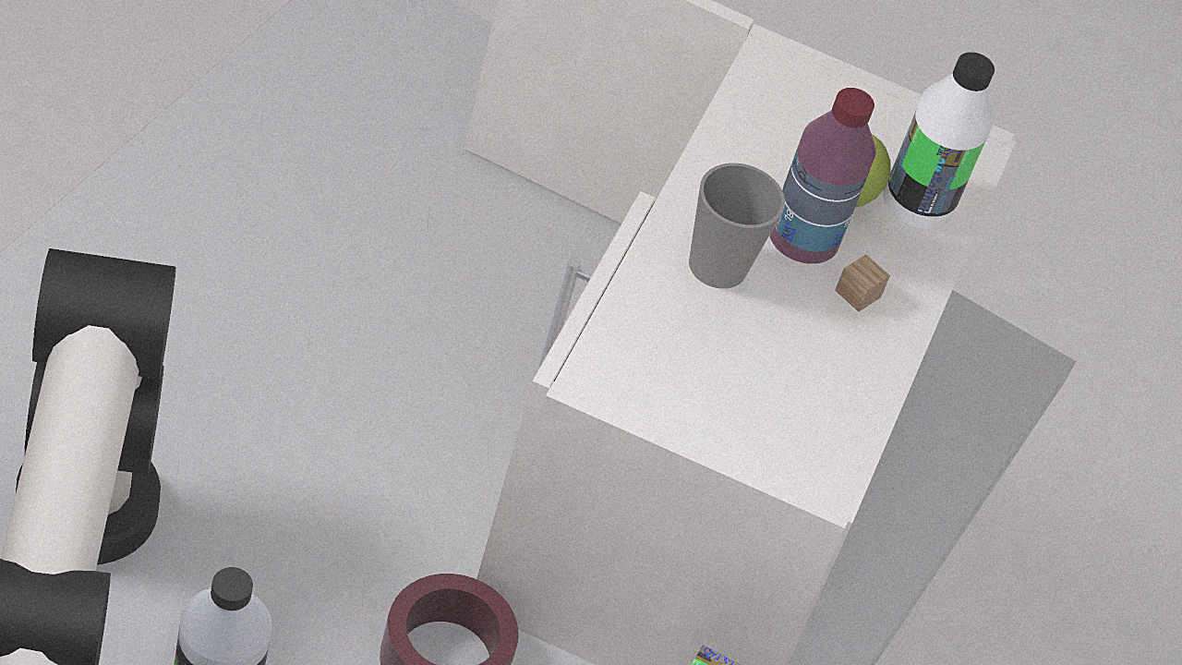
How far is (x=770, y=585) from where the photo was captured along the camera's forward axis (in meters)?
2.02

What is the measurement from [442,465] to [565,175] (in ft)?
1.15

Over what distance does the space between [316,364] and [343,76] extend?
0.36 metres

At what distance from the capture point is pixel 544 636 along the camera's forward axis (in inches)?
85.79

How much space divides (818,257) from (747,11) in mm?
1829

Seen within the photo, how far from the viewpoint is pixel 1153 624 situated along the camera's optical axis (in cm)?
330.1

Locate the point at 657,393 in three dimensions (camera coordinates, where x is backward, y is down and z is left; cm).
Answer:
(-199.2, 4.6, -5.0)

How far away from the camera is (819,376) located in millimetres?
2035

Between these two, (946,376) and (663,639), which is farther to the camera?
(946,376)

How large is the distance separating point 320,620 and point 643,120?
0.56m

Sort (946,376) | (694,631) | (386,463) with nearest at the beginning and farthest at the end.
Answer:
(694,631) < (386,463) < (946,376)

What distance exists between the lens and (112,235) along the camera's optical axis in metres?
2.37

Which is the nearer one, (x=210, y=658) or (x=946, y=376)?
(x=210, y=658)

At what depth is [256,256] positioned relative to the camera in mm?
2390

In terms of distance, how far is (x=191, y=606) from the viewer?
6.502ft

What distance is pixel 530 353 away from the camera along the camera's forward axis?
2379 millimetres

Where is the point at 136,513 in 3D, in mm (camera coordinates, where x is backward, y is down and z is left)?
(-2145, 146, 368)
